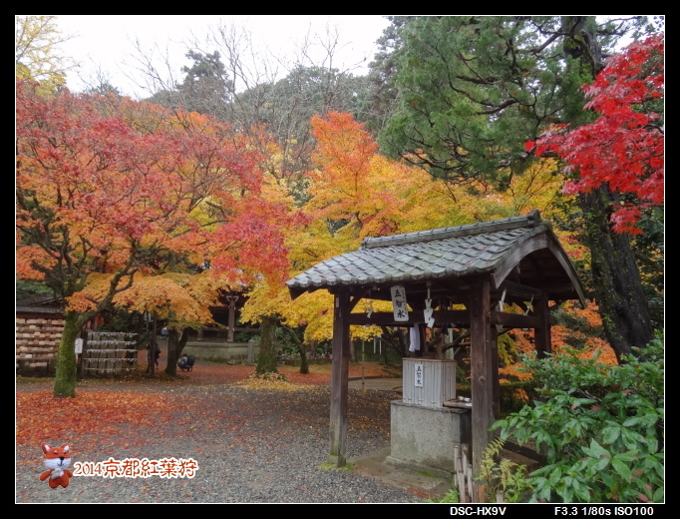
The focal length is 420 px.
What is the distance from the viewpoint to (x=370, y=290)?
7.25 meters

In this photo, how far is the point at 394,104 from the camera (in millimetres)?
19172

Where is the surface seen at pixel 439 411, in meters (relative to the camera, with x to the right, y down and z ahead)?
(1.54, 2.36, 6.46)

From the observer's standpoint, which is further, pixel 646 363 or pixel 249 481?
pixel 249 481

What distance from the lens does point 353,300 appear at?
22.8 feet

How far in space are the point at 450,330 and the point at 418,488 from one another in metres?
7.55

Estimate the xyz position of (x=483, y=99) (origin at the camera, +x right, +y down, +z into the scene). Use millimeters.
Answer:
(2938, -3286, 8547)

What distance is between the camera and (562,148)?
584cm

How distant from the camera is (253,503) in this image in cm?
514

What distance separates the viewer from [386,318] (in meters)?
6.67

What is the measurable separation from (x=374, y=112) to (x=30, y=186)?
628 inches

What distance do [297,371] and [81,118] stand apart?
17256 mm

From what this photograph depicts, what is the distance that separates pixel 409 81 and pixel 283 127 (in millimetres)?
11212

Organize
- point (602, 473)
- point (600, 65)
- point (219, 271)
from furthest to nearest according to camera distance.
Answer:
1. point (219, 271)
2. point (600, 65)
3. point (602, 473)

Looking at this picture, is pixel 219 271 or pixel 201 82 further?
pixel 201 82

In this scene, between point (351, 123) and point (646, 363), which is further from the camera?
point (351, 123)

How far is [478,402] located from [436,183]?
5404 millimetres

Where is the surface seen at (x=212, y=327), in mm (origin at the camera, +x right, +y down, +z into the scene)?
(-8243, 4428, 26984)

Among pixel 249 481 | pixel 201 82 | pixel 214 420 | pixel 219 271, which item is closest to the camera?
pixel 249 481

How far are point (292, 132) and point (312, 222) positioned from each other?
862cm

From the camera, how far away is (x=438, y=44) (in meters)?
8.06

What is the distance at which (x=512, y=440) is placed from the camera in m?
7.55

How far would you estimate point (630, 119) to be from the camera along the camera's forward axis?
538cm
